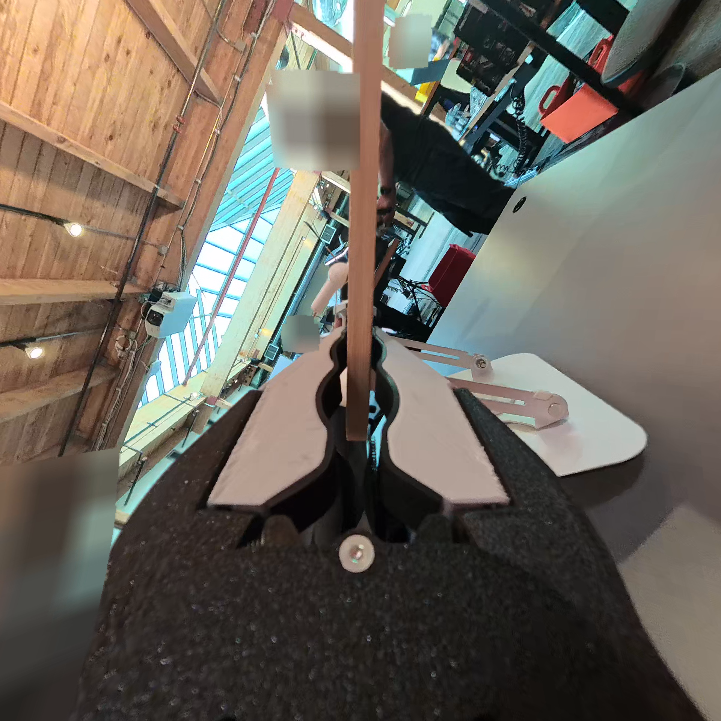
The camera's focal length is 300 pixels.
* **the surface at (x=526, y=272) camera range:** 0.48 m
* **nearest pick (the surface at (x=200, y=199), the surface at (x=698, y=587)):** The surface at (x=698, y=587)
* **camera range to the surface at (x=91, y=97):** 2.49 m
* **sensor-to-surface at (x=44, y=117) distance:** 2.25 m
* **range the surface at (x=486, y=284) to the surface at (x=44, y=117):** 3.50 m
